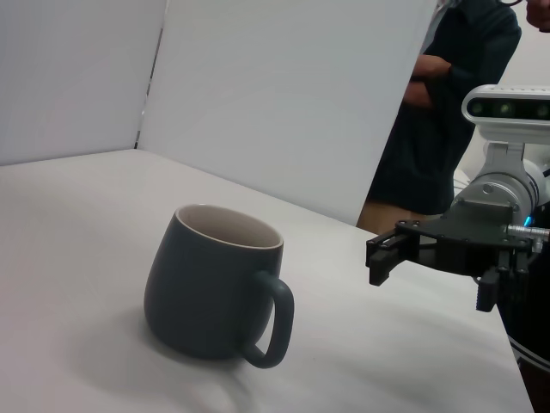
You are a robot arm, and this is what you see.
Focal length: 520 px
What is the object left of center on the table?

It is a dark mug with a handle.

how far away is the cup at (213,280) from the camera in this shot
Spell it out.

thirty-four centimetres

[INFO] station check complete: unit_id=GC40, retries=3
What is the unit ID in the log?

The unit ID is GC40.

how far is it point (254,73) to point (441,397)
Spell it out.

fifty-eight centimetres

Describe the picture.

A dark mug with a light interior sits on a white table beside a robot gripper with a camera mounted on it, with white panels and a person standing behind.

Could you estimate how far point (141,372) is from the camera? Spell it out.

thirty-three centimetres

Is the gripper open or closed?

The gripper is open.

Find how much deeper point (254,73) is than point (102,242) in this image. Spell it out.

thirty-three centimetres

